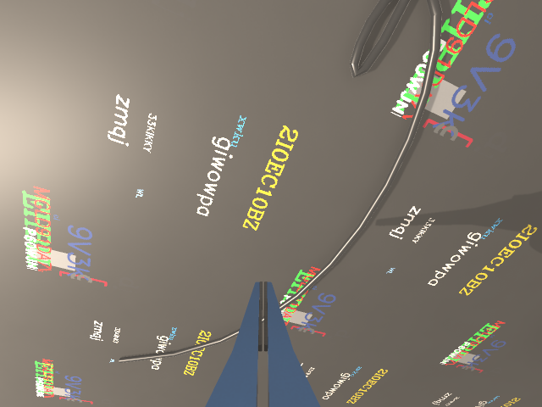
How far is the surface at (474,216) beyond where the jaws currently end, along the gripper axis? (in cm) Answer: 4.8 cm
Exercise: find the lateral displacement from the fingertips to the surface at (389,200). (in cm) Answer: 7.6 cm right
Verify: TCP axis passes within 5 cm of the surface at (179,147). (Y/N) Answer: N
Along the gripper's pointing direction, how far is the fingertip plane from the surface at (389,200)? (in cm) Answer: 4.7 cm
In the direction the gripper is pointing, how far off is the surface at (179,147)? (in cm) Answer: 4.6 cm
